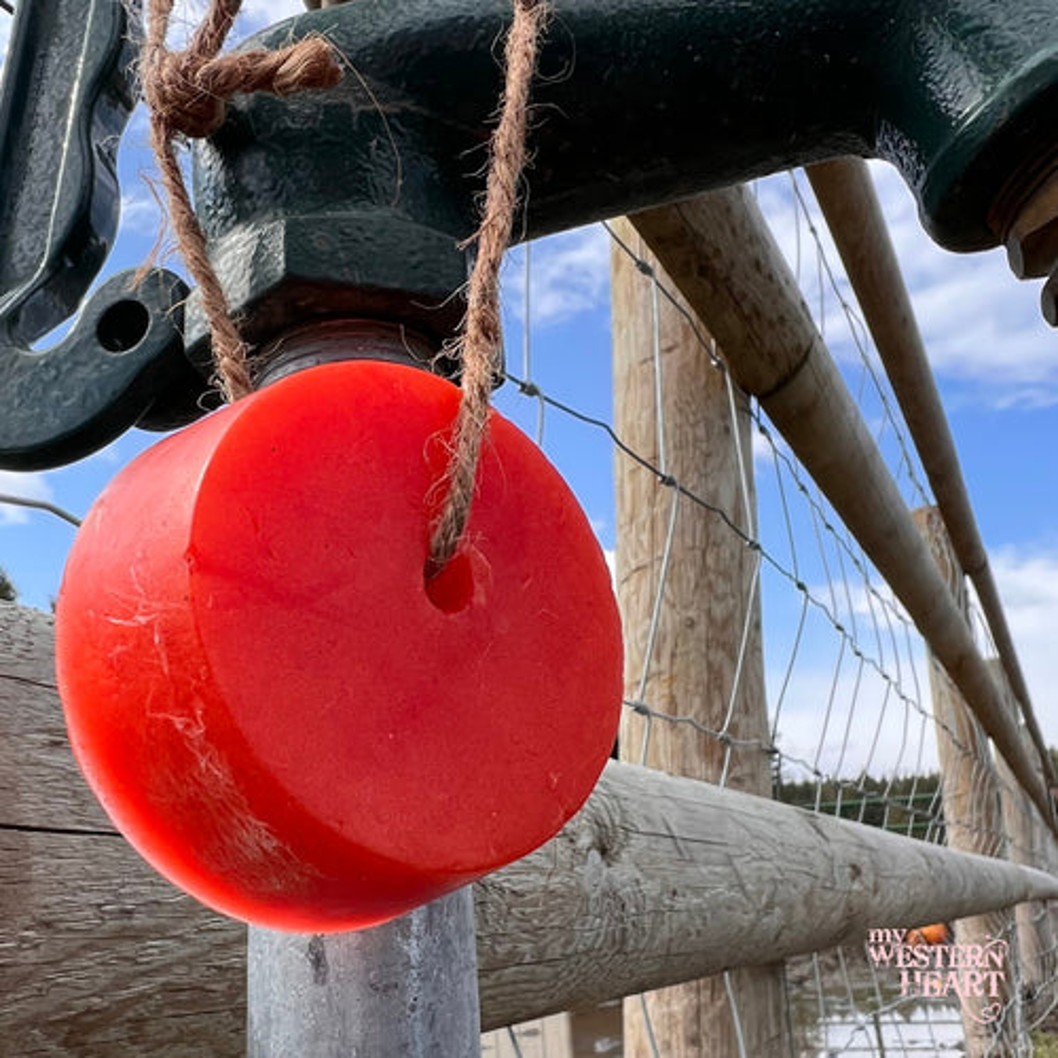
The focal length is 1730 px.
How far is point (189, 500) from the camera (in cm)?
22.8
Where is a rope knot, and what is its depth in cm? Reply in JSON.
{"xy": [227, 77], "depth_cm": 25.6}
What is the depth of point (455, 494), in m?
0.237
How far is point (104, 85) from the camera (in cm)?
30.5
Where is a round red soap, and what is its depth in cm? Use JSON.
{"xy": [337, 654], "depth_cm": 22.7}
